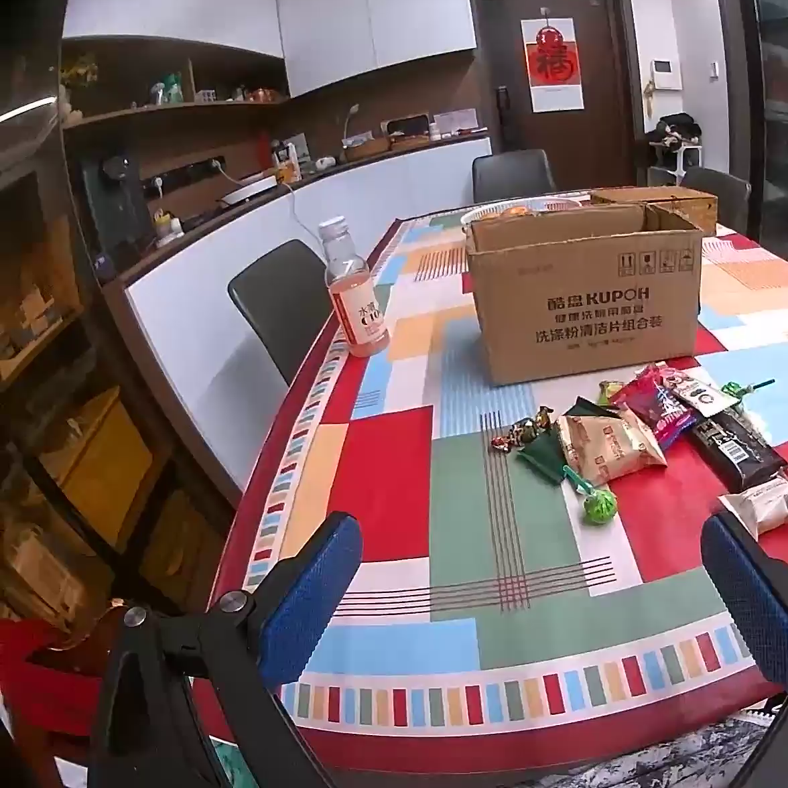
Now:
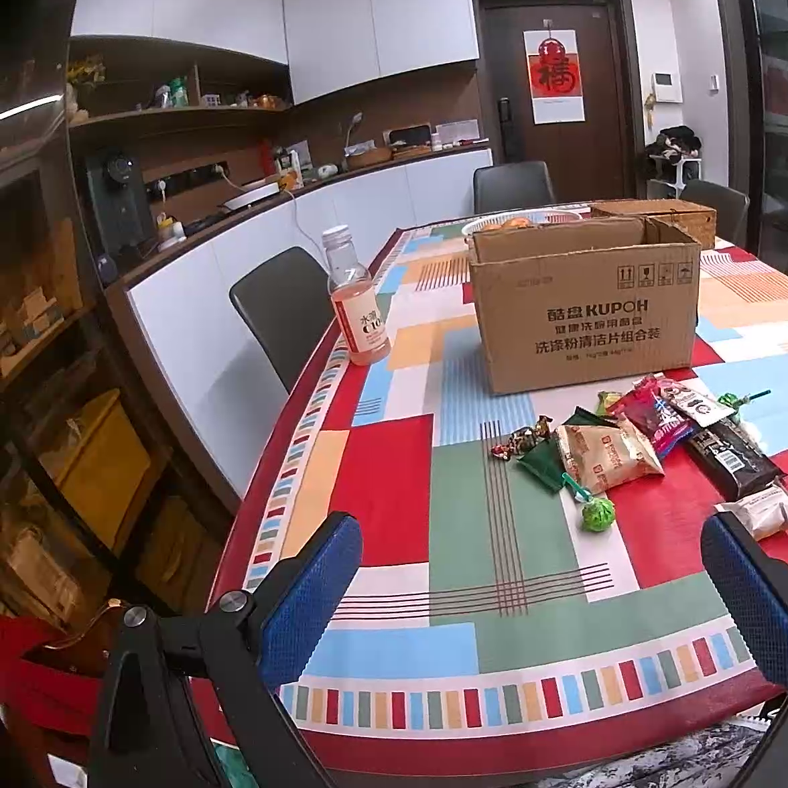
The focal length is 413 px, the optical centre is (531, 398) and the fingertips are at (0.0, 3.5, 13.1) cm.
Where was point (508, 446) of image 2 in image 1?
[508, 438]
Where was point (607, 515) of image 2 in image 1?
[609, 507]
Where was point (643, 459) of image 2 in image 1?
[645, 450]
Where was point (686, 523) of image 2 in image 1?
[690, 516]
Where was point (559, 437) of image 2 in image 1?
[560, 428]
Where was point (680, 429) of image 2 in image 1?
[683, 419]
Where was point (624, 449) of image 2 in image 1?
[626, 440]
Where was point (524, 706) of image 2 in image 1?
[526, 703]
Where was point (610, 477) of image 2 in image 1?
[611, 468]
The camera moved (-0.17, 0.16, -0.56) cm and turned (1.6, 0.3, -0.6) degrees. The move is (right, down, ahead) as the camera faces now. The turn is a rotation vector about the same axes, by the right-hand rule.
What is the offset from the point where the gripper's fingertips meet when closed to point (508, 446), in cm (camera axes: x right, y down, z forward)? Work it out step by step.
Match in image 1: (508, 438)
Lens distortion: small
Without the rotation = (508, 438) rotated by (-1.6, -0.3, 0.6) degrees = (505, 449)
Shift in x = 505 - 508 = -3 px, too small to triangulate
Depth ~ 37.7 cm
Right of the camera = (x - centre x) * depth / focal length = (508 - 531) * 37.7 / 413 = -2.1 cm
Down from the camera = (y - centre y) * depth / focal length = (446 - 398) * 37.7 / 413 = 4.4 cm
From the fingertips = (right, down, depth) - fingertips = (-2.1, 4.4, 37.7) - (0.0, 3.5, 13.1) = (-2.1, 0.9, 24.6) cm
Between the fingers? no
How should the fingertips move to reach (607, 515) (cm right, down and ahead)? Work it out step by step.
Match in image 1: (609, 507)
Lens distortion: small
Without the rotation = (609, 507) rotated by (-1.6, -0.3, 0.6) degrees = (606, 520)
Shift in y = 520 - 515 = 5 px, too small to triangulate
Depth ~ 29.2 cm
Right of the camera ~ 5.6 cm
Down from the camera ~ 8.6 cm
From the fingertips = (right, down, depth) - fingertips = (5.6, 8.6, 29.2) - (0.0, 3.5, 13.1) = (5.6, 5.1, 16.1) cm
Between the fingers? no
